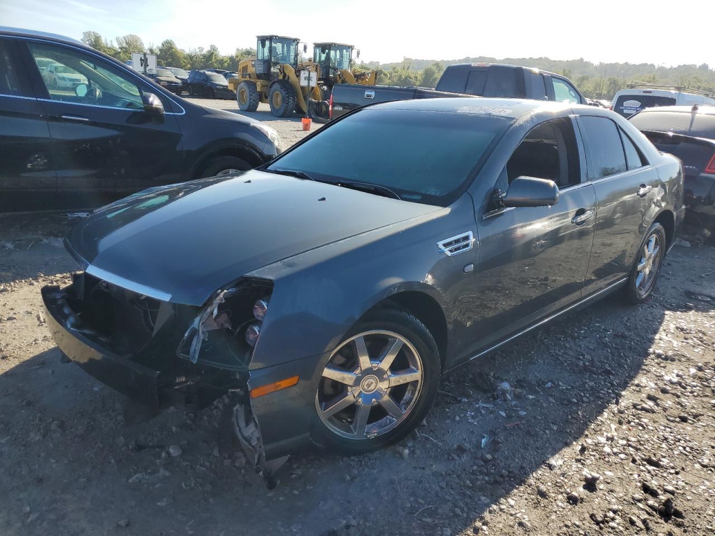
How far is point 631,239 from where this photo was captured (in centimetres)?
425

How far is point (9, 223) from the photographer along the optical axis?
18.2 feet

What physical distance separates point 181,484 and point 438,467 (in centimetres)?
119

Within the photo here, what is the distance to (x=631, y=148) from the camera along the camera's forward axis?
4.36 metres

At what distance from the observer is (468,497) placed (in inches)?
98.0

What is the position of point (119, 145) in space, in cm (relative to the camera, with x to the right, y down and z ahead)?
(-226, -116, 524)

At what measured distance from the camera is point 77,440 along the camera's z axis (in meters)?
2.66

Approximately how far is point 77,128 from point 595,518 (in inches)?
198

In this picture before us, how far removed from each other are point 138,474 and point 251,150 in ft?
13.6

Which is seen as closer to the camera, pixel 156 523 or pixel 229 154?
pixel 156 523

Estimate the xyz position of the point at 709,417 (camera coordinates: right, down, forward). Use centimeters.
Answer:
(210, 89, 330)

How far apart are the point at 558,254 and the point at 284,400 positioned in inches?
80.7

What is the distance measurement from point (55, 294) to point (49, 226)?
326 centimetres

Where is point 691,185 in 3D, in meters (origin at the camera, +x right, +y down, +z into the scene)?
(3.88, -0.96, 6.42)

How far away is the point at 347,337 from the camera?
2371mm

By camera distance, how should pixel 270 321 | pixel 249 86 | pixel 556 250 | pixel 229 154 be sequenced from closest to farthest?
pixel 270 321 < pixel 556 250 < pixel 229 154 < pixel 249 86

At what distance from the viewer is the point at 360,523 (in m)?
2.30

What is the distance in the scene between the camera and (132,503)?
2.31 metres

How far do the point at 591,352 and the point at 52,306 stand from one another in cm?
346

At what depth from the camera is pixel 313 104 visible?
799 inches

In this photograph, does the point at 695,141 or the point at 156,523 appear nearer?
the point at 156,523

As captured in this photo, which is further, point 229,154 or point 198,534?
point 229,154

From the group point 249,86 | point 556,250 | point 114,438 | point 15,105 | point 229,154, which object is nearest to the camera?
point 114,438
